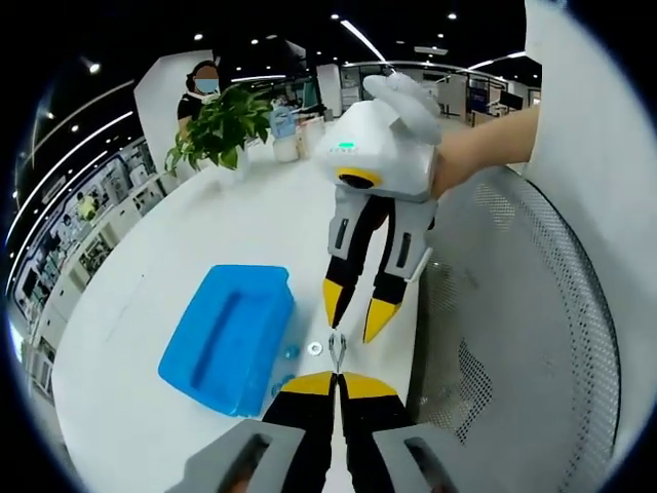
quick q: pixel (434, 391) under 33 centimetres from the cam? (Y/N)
Y
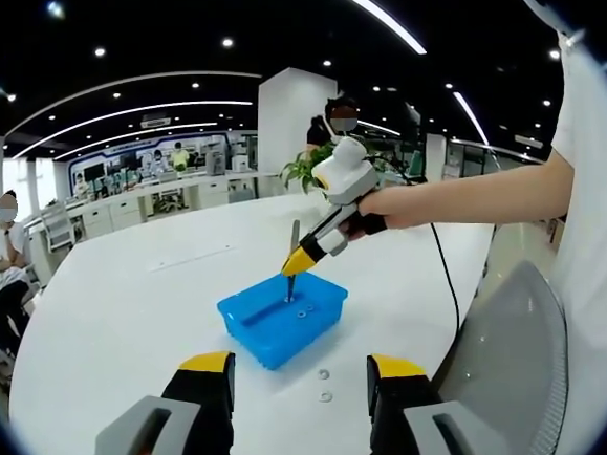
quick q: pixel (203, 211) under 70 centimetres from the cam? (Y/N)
N
